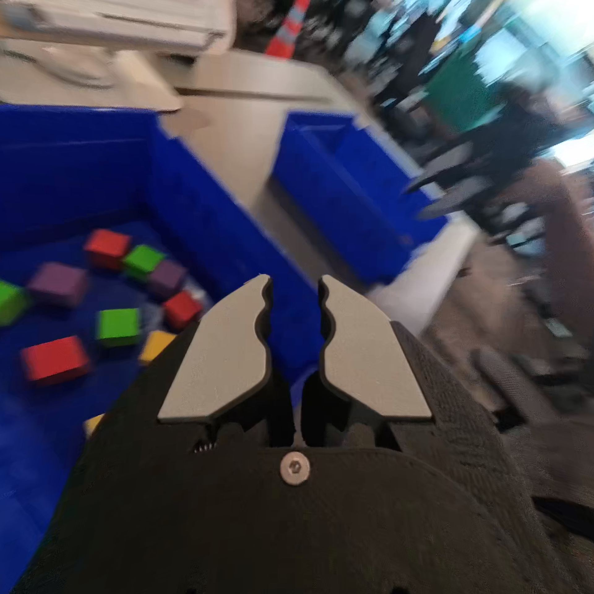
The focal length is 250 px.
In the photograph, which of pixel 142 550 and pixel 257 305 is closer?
pixel 142 550

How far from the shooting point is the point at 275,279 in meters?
0.24

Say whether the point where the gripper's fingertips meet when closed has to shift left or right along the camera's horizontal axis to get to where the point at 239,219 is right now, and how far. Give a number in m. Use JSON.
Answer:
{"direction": "left", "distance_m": 0.053}

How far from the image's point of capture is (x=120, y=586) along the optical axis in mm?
37

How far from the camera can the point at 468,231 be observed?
76.1 cm

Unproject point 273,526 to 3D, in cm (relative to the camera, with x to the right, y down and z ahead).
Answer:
(-0.4, 3.9, 4.2)

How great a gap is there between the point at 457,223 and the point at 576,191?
423 millimetres

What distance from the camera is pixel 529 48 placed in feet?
11.98

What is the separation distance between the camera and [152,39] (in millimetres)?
275

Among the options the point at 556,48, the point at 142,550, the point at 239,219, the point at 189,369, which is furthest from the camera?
the point at 556,48

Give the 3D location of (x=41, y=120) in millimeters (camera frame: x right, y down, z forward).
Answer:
(-187, -129, 183)

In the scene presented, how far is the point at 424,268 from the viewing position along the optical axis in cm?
53.6

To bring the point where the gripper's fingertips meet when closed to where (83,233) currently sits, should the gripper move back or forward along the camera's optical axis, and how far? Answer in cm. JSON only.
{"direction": "forward", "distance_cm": 10.7}

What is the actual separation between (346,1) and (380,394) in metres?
4.16

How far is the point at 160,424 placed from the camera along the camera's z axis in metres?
0.06

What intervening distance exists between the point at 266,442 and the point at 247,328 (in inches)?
6.75

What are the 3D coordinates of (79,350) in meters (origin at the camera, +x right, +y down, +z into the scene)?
(-0.166, 0.041, 0.191)

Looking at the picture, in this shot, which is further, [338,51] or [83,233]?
[338,51]

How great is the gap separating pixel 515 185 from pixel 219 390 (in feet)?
1.52

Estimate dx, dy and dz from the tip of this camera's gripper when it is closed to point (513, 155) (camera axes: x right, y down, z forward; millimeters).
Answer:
(262, -161, 157)

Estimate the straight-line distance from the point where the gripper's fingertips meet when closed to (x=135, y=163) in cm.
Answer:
23.6

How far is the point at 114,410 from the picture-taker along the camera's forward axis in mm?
64

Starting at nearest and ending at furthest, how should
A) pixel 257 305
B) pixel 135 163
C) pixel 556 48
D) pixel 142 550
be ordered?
1. pixel 142 550
2. pixel 257 305
3. pixel 135 163
4. pixel 556 48

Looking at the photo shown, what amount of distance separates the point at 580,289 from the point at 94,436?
1.808ft

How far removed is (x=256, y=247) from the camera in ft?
0.78

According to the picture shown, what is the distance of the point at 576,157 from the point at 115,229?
5244 mm

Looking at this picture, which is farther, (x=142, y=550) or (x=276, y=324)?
(x=276, y=324)
